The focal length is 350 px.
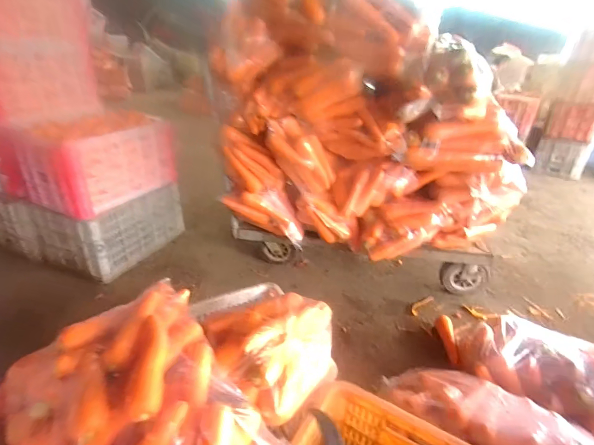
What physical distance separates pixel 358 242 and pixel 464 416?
664 millimetres

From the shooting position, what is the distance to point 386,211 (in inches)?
47.76

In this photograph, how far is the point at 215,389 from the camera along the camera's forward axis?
557mm

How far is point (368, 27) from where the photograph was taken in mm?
898

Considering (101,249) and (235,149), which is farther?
(101,249)

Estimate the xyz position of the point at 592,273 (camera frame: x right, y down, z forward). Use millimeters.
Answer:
(1281, 221, 1496)

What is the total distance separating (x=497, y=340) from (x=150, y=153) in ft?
4.528

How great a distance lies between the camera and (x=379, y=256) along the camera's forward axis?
4.009ft

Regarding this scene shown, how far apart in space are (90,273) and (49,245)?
224 millimetres

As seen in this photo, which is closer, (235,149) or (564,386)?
(564,386)

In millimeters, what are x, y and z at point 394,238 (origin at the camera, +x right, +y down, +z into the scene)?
(342, 56, 1215)

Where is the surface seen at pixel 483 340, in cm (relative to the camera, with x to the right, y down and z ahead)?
(50.2, 31.7, 92.9)

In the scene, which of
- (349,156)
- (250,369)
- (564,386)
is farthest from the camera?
(349,156)

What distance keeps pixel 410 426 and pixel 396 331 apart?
2.056ft

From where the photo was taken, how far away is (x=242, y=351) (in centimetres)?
59.5

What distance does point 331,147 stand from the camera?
1.158m

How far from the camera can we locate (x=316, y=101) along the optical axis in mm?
1030

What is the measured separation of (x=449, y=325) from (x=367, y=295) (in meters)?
0.314

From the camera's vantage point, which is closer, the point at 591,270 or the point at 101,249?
the point at 101,249

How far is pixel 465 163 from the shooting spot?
1.062 metres

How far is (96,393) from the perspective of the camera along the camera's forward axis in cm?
49.0

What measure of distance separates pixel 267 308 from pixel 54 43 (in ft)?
4.768

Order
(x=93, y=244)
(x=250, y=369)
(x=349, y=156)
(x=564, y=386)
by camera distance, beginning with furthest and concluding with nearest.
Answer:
(x=93, y=244) > (x=349, y=156) > (x=564, y=386) > (x=250, y=369)
